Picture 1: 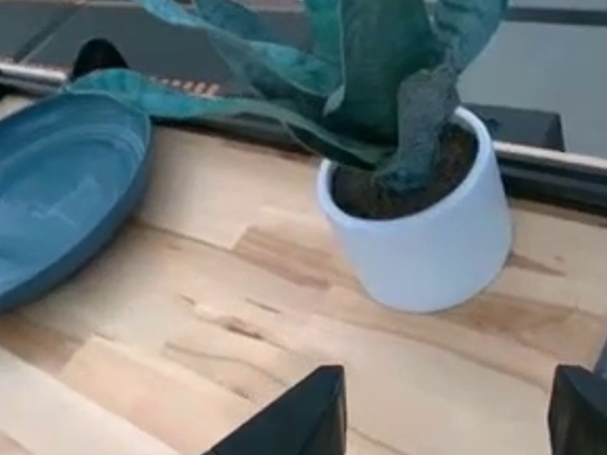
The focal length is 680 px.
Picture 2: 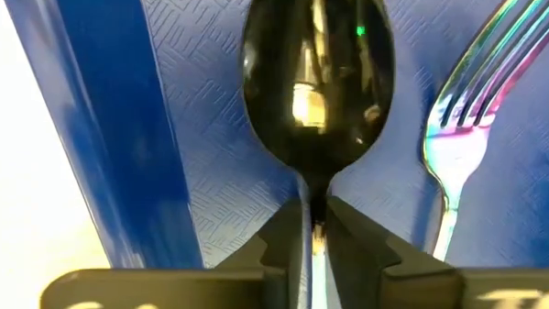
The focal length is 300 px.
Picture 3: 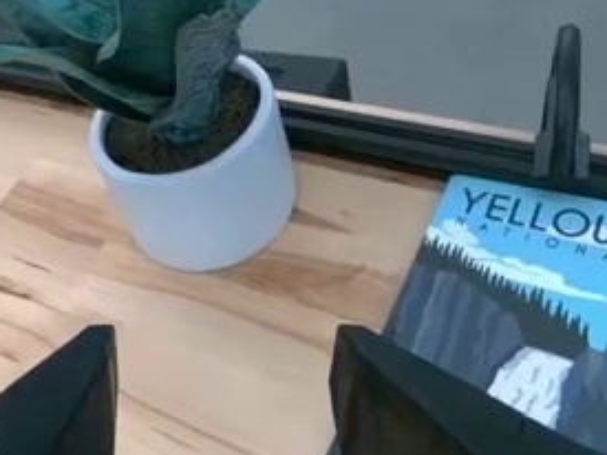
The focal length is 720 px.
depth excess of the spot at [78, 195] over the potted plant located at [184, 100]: 13.1 centimetres.
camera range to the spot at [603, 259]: 36.0 centimetres.
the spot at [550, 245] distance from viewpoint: 36.8 centimetres.
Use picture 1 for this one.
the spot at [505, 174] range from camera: 41.3 centimetres.
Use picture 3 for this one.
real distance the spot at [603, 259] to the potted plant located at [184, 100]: 20.4 centimetres.
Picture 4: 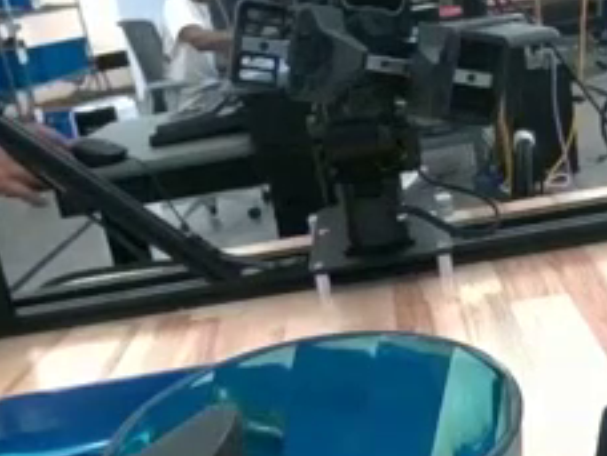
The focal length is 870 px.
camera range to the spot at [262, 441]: 21.5 centimetres.
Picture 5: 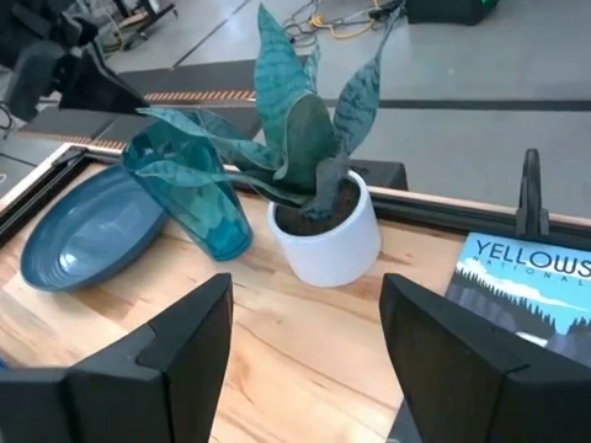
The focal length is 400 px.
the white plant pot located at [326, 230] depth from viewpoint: 36.1 centimetres.
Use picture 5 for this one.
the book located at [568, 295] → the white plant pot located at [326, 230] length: 19.5 centimetres.
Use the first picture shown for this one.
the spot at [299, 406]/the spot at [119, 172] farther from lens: The spot at [119, 172].
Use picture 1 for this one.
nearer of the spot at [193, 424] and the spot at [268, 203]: The spot at [193, 424].
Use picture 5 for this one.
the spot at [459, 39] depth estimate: 241.3 centimetres.
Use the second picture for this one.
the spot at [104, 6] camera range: 7.8 centimetres.
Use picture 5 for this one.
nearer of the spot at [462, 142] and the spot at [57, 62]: The spot at [57, 62].
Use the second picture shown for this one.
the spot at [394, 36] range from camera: 9.1 centimetres.
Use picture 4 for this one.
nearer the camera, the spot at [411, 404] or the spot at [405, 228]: The spot at [411, 404].
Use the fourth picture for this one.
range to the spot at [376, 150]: 73.5 centimetres.
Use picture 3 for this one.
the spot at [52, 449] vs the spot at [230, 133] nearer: The spot at [52, 449].
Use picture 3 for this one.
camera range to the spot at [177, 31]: 27.7 centimetres.
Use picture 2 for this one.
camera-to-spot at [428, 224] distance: 12.1 centimetres.
